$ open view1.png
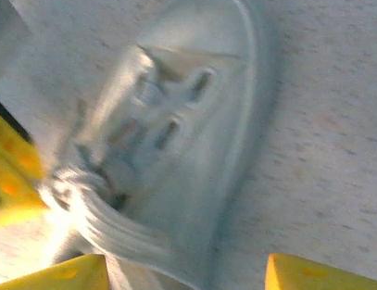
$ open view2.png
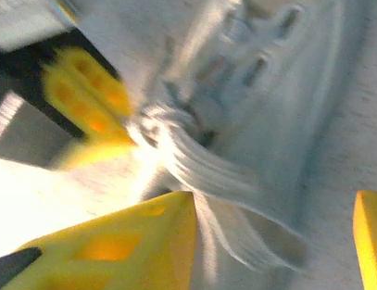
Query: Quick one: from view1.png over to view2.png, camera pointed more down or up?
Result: down
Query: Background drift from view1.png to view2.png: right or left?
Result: right
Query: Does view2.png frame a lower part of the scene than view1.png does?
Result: yes
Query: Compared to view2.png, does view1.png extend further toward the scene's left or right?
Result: right
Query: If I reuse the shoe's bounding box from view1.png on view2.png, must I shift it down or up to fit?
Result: up
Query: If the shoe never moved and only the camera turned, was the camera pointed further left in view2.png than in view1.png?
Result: yes
